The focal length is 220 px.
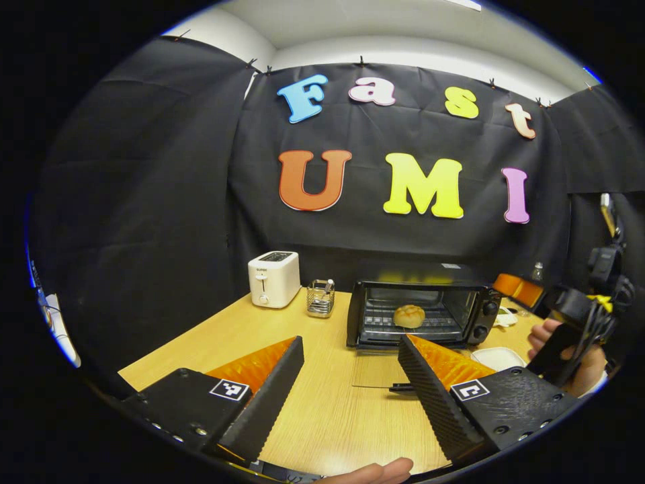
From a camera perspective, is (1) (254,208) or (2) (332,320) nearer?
(2) (332,320)

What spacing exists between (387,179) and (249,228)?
2.002 ft

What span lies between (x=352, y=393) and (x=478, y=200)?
0.85 meters

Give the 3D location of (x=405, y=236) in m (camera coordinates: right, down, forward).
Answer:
(0.302, -0.025, 0.743)

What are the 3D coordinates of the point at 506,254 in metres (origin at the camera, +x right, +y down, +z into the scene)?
(0.740, 0.055, 0.637)

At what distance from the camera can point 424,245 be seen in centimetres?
72.6

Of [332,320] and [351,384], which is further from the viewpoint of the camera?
[332,320]

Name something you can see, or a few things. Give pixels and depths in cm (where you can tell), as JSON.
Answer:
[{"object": "door handle", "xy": [400, 386], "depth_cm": 26.1}, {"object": "black electric oven", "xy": [421, 309]}, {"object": "white dish", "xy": [496, 358], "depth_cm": 28.1}, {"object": "wire holder", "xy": [321, 298]}, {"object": "white toaster", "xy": [274, 277], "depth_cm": 57.2}, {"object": "wooden table", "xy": [323, 417]}]

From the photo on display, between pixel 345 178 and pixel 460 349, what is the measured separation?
2.440ft

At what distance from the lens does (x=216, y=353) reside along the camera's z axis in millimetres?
360

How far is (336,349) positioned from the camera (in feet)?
1.35

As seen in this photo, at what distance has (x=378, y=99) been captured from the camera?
75.8 centimetres

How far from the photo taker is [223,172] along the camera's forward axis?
0.78 metres

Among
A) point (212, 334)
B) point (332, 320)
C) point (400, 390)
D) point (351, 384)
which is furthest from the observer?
point (332, 320)

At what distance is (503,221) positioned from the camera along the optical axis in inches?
24.84

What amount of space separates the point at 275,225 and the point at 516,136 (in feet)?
3.97

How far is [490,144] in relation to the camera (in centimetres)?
62.8

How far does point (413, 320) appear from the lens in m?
0.40
